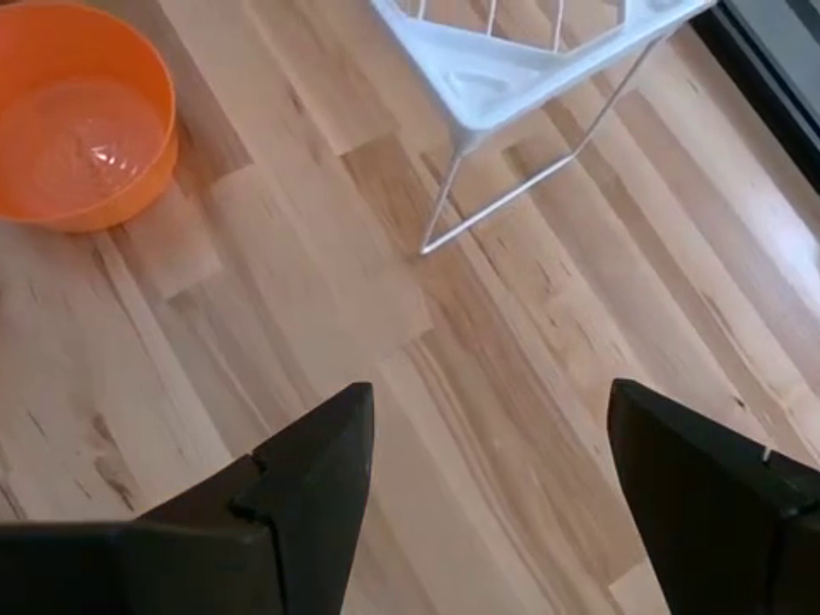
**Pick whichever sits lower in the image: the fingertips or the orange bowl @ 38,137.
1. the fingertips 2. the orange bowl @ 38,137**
1

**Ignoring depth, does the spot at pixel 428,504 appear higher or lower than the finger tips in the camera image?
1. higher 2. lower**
2

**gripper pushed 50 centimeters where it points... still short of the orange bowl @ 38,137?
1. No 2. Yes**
1

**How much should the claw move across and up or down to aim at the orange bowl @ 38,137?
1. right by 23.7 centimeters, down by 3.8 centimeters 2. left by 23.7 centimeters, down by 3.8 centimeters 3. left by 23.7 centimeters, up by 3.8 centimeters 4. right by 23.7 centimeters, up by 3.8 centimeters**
3

